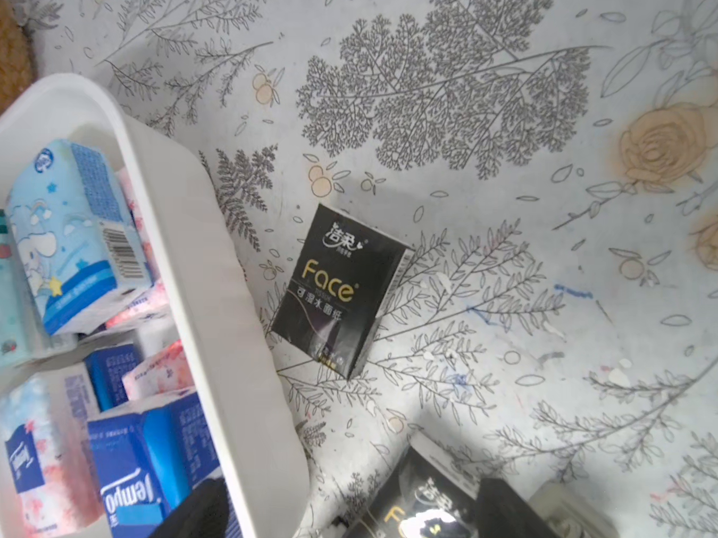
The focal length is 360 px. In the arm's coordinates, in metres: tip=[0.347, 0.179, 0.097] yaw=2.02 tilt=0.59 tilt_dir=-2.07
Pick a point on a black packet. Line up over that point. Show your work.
Black packet: pixel (354, 262)
Where the gripper would land: (416, 409)
Error right in the image ≈ -0.021 m
Error up in the image ≈ 0.064 m
Image right, in the arm's axes = (cos(yaw), sin(yaw)) = (cos(2.02), sin(2.02)) = (-0.434, 0.901)
Image up, in the arm's axes = (-sin(yaw), cos(yaw)) = (-0.901, -0.434)
Move = error right × image right + error up × image up = -0.021 × (-0.434, 0.901) + 0.064 × (-0.901, -0.434) = (-0.049, -0.047) m
Target = tip + move = (0.347, 0.179) + (-0.049, -0.047) = (0.298, 0.132) m
Length of the move = √((-0.049)² + (-0.047)²) = 0.068 m
Already lined up (within 0.02 m)? 0.068 ≥ 0.02, so no
